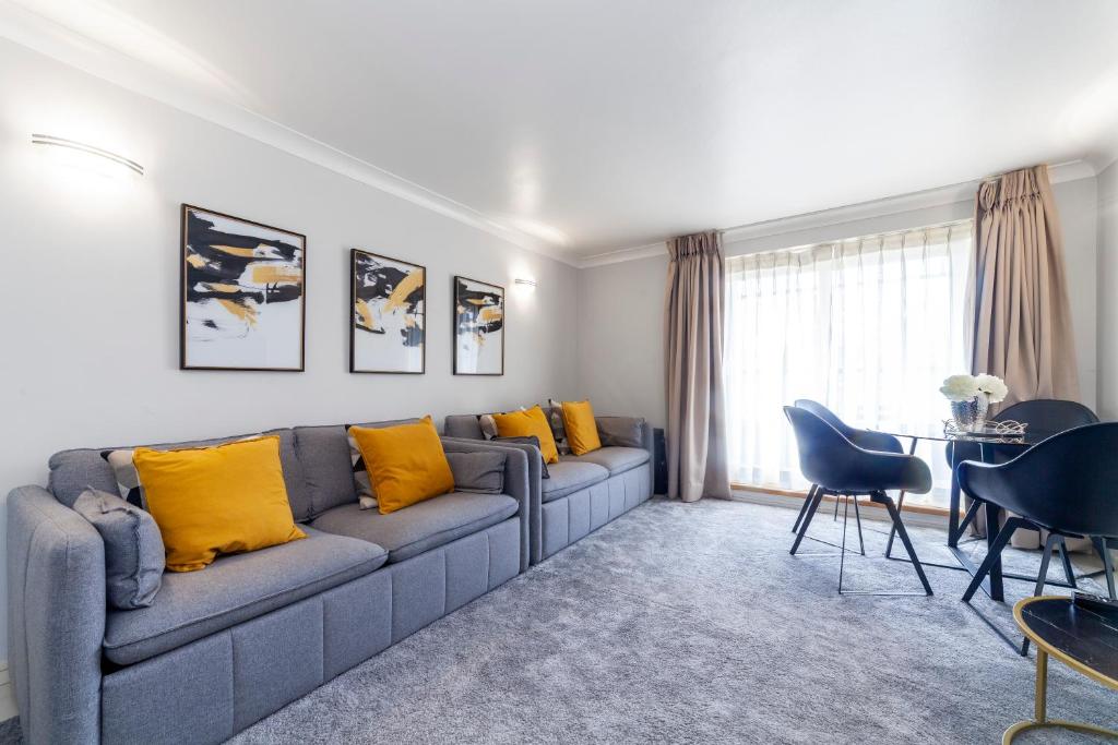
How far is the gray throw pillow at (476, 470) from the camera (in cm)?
271.3
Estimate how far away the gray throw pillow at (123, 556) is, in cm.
132.2
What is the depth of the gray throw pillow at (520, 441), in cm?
322.3
